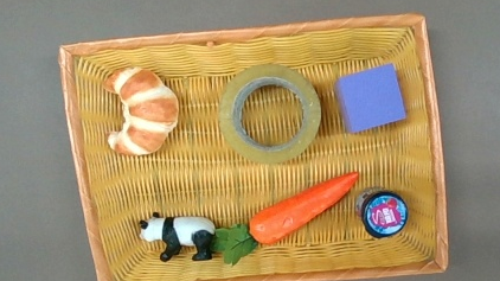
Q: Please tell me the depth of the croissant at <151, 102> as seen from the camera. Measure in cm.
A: Roughly 50.2 cm
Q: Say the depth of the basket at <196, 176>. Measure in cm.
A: Roughly 56.0 cm
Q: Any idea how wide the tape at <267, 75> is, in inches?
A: Roughly 4.4 in
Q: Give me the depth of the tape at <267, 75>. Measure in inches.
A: Roughly 19.7 in
